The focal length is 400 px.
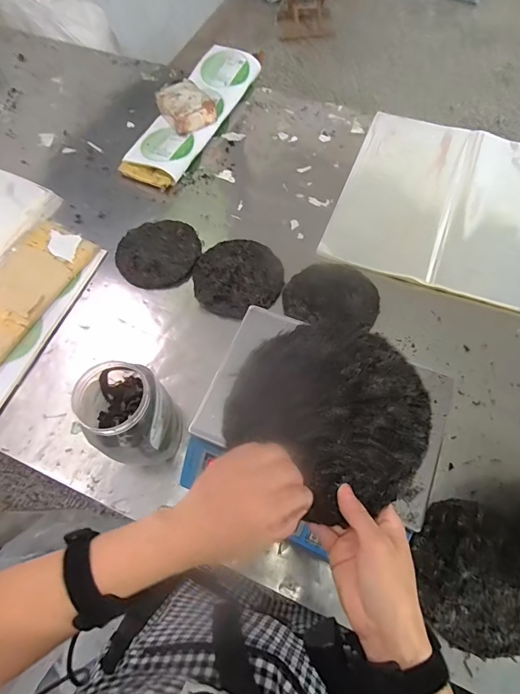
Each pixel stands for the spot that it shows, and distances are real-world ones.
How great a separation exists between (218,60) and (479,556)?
140.1 centimetres

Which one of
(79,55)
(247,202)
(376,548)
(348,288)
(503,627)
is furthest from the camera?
(79,55)

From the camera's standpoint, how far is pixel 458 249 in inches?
37.82

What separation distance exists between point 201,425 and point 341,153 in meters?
0.869

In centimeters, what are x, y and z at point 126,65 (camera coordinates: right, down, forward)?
(-45.0, -94.7, 135.3)

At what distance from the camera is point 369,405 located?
1.277 ft

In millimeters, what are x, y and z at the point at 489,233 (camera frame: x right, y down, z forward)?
(544, -269, 949)

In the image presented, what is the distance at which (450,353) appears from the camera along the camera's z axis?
82.5 centimetres

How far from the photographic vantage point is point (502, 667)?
0.598 metres

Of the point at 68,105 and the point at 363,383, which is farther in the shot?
the point at 68,105

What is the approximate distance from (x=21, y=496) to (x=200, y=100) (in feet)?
4.460

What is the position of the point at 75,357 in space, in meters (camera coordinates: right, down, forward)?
(-0.397, 0.023, 0.864)

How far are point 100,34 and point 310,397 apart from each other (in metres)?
1.818

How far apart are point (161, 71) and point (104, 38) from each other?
1.631 ft

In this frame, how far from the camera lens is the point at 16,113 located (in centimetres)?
121.5

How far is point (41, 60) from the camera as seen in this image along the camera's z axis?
1.370 metres

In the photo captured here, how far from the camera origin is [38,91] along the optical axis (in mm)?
1185

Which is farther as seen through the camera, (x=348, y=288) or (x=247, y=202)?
(x=247, y=202)

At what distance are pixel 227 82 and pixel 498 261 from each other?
2.963ft

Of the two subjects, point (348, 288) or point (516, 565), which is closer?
point (516, 565)

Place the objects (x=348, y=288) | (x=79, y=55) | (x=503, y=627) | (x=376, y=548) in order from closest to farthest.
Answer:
1. (x=376, y=548)
2. (x=503, y=627)
3. (x=348, y=288)
4. (x=79, y=55)

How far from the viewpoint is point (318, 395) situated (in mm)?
409

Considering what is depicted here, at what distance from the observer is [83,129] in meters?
1.219
